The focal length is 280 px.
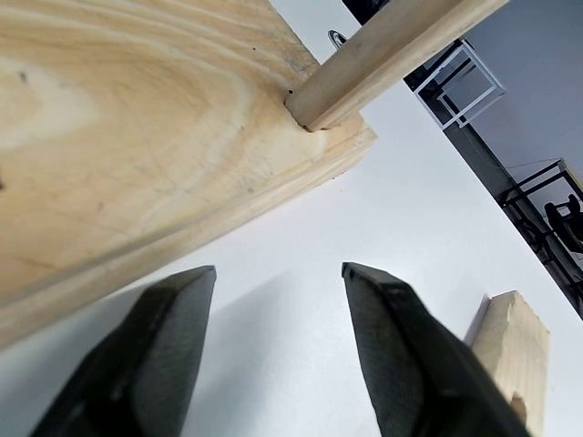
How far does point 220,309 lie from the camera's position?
110 mm

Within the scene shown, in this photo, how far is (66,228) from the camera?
7.3cm

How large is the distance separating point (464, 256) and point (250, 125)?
22.4cm

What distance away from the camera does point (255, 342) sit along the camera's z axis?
111mm

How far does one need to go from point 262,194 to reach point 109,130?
0.06 m

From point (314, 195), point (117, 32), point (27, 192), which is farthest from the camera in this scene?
point (314, 195)

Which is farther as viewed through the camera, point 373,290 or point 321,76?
point 321,76

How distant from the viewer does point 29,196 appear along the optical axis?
0.07 metres

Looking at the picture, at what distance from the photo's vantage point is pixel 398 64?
0.390 ft

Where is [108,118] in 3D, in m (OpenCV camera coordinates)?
(-0.059, -0.040, 0.091)

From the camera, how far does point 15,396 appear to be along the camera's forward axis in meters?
0.07

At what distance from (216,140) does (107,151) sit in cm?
3.9

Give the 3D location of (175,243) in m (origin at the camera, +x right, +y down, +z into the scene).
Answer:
(-0.038, 0.001, 0.094)

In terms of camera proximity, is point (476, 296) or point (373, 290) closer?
point (373, 290)

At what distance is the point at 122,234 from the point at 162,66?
0.253 ft

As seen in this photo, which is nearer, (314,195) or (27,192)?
(27,192)

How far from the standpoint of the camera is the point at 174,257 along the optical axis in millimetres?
103

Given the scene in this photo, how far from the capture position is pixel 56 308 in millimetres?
77

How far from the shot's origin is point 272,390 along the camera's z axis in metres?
0.11

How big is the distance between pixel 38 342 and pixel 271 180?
0.312ft

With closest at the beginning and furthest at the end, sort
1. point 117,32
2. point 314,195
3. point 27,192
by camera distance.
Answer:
1. point 27,192
2. point 117,32
3. point 314,195

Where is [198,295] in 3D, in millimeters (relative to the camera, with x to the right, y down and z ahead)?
(-26, 16, 79)

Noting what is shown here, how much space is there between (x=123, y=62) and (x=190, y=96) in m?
0.03
